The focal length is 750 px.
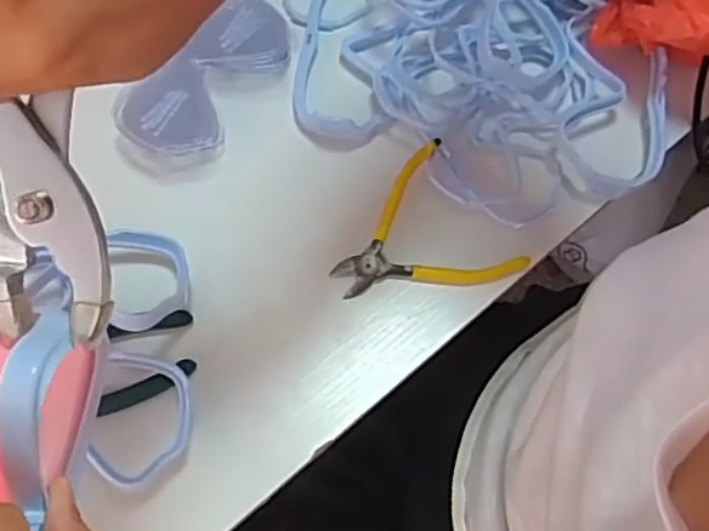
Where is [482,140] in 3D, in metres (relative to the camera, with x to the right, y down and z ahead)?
(0.093, -0.091, 0.543)

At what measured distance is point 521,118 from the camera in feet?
1.807

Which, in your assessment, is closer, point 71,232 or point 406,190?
point 71,232

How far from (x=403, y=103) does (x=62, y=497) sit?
0.367m

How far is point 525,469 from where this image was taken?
45.0cm

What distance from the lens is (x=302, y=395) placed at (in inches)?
18.77

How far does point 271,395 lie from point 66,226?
24.8 cm

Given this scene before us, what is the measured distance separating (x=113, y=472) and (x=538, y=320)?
335 millimetres

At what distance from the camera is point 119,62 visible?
9.06 inches

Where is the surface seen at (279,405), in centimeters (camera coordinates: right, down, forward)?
(-4.7, 8.9, 47.4)

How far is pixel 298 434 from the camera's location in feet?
1.533

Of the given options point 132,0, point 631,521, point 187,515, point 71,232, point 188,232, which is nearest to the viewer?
point 132,0

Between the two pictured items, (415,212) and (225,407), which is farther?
(415,212)

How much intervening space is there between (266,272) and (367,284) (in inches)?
2.68

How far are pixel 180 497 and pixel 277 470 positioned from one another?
0.059 meters

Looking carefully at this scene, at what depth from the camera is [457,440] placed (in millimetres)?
566

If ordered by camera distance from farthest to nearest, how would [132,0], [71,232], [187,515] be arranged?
[187,515] → [71,232] → [132,0]

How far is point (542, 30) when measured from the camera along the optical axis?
561 mm

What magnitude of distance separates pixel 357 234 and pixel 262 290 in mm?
74

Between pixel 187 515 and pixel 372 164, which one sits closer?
pixel 187 515

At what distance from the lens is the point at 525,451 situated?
455 millimetres

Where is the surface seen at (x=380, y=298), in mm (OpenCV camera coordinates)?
(17, 22, 500)

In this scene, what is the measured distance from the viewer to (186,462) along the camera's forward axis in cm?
45.3
